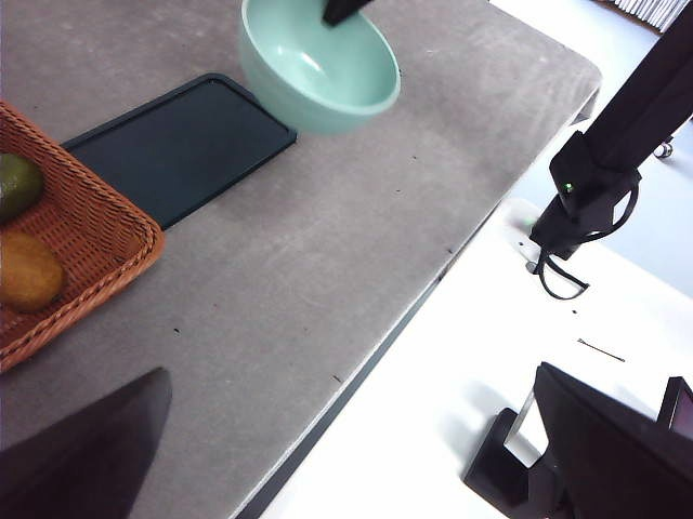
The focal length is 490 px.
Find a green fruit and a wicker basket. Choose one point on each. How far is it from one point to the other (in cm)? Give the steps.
Green fruit: pixel (16, 184), depth ≈ 45.5 cm
Wicker basket: pixel (97, 233), depth ≈ 47.8 cm
Difference across the image ≈ 7.7 cm
Depth difference = 47.8 - 45.5 = 2.3 cm
Total distance = sqrt(difference across the image^2 + depth difference^2) = sqrt(7.7^2 + 2.3^2) = 8.0 cm
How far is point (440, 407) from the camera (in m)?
0.471
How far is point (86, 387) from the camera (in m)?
0.417
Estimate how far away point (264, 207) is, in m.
0.571
